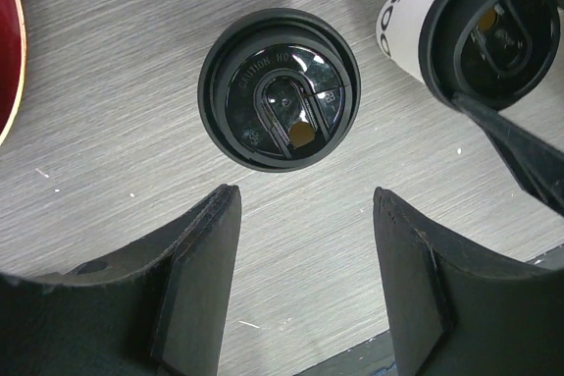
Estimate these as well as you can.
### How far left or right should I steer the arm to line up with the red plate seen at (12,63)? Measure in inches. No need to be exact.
8 in to the left.

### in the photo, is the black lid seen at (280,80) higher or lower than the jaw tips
Higher.

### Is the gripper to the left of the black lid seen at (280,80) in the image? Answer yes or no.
No.

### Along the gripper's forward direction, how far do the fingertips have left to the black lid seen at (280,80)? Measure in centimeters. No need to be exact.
7 cm.

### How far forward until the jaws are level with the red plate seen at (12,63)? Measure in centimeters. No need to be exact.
12 cm.

